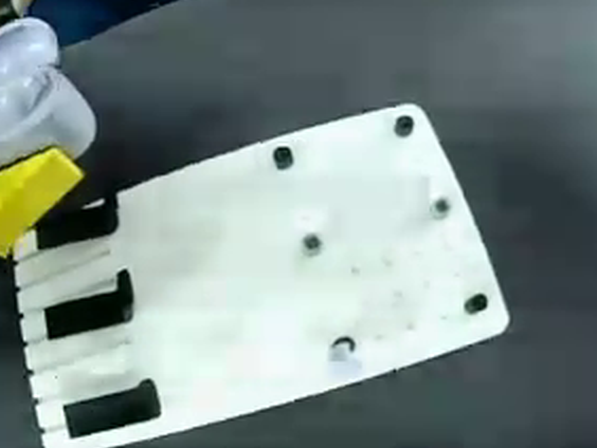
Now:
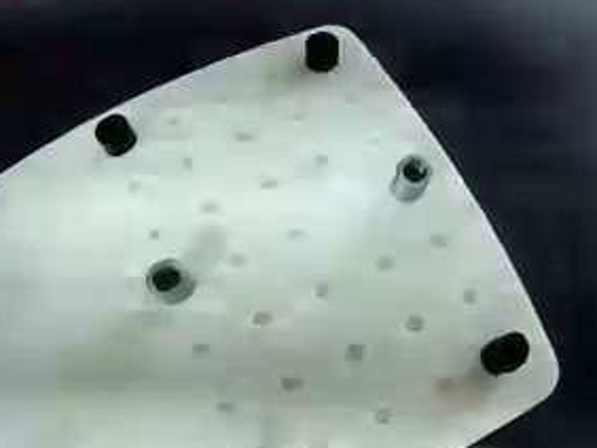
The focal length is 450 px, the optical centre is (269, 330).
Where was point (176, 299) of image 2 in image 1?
[313, 254]
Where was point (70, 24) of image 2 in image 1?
[235, 61]
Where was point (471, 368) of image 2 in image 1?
[458, 310]
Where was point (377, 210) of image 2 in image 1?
[421, 223]
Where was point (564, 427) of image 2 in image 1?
[509, 354]
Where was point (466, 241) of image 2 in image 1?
[464, 246]
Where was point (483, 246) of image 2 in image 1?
[474, 249]
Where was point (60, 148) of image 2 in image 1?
[244, 159]
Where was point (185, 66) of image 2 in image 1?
[319, 116]
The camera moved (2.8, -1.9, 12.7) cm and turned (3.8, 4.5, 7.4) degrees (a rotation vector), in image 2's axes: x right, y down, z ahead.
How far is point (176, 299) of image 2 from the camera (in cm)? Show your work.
Same point in image 1: (313, 254)
Lens distortion: small
With the camera's turn undone = (313, 254) rotated by (-3.8, -4.5, -7.4) degrees = (269, 282)
Parallax in x = 269 - 176 = 93 px
Pixels from centre = 269 - 269 = 0 px
Depth = (focal length * move right - pixels from centre * move ahead) / parallax = (450 * 2.8 - 0 * 12.7) / 93 = (1260 - 0) / 93 = 1260 / 93 = 13.5 cm
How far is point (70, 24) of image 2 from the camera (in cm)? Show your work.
Same point in image 1: (235, 61)
Lens distortion: too large to triangulate
Depth ≈ 17.1 cm
